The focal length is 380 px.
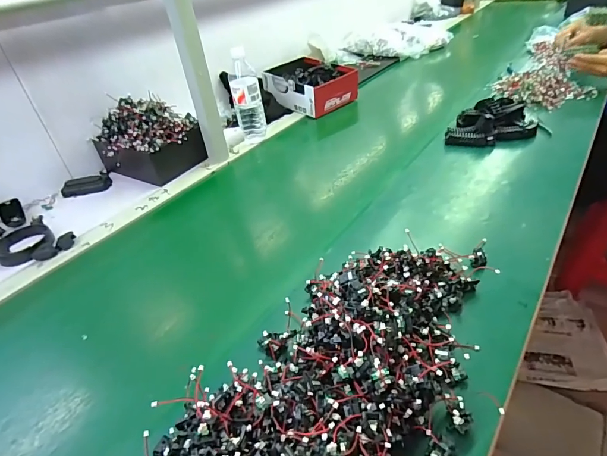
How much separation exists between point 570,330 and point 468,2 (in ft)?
5.668

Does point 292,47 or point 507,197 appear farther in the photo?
point 292,47

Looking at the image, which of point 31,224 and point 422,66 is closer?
point 31,224

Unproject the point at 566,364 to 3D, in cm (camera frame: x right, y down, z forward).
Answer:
(83.0, 43.0, 118.4)

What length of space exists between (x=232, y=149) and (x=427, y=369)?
73.2 cm

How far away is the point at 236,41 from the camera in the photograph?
4.070 feet

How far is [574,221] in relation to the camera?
4.479 ft

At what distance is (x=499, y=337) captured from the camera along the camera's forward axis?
0.467m

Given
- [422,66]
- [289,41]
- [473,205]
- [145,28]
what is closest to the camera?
[473,205]

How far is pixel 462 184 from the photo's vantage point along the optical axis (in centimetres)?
76.1

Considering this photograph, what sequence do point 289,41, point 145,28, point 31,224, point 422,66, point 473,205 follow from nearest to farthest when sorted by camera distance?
point 473,205
point 31,224
point 145,28
point 289,41
point 422,66

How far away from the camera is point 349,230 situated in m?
0.640

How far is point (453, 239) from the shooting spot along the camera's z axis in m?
0.619

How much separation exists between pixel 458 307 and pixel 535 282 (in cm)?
11.8

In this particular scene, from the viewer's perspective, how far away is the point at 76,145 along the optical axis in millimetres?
886

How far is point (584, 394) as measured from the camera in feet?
3.635

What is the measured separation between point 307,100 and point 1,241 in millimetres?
795

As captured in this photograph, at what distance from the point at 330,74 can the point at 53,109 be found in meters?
0.742

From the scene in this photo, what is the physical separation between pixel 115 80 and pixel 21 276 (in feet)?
1.698

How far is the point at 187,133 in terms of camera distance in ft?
2.826

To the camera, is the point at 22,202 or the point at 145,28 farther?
the point at 145,28

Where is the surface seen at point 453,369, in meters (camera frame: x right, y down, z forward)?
(0.172, 0.162, 0.430)

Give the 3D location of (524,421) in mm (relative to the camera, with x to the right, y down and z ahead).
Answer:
(649, 568, 1103)
